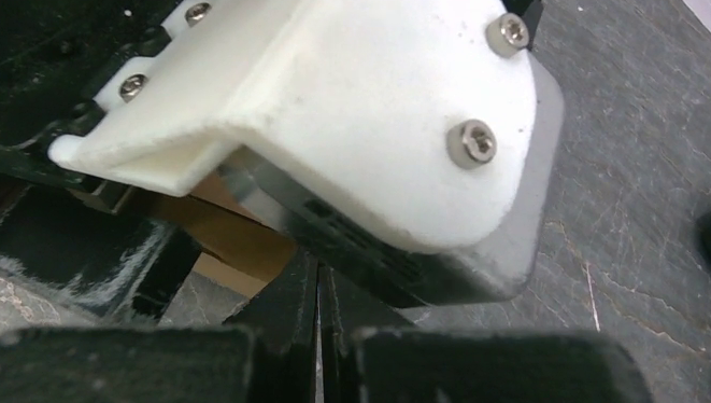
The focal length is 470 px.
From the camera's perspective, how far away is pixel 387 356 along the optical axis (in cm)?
3.3

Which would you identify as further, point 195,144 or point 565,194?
point 565,194

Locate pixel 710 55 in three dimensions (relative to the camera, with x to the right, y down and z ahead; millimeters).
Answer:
(320, -132, 437)

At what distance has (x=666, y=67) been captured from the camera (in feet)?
1.349

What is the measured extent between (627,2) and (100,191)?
47.8 cm

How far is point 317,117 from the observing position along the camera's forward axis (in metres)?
0.060

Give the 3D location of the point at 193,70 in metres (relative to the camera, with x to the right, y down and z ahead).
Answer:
(-0.025, -0.020, 0.070)

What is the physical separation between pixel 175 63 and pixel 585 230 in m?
0.316

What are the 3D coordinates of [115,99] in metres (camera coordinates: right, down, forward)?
(-0.042, -0.018, 0.078)

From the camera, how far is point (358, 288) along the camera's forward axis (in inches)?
3.86

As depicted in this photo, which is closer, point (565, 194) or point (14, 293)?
point (14, 293)

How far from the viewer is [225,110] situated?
5.6 centimetres

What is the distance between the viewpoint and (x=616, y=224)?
33.9 cm

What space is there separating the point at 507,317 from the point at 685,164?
22.6 cm

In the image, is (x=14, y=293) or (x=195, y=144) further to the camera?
(x=14, y=293)

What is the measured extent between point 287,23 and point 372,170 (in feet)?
0.075

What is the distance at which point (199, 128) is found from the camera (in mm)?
58

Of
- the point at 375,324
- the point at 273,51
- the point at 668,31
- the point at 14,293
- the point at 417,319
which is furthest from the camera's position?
the point at 668,31

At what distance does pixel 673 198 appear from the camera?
366 mm

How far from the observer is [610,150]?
0.359m

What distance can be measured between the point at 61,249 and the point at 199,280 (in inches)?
5.82

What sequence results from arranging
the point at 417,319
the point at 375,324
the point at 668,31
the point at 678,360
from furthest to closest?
1. the point at 668,31
2. the point at 678,360
3. the point at 417,319
4. the point at 375,324

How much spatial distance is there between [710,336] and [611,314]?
0.084 m
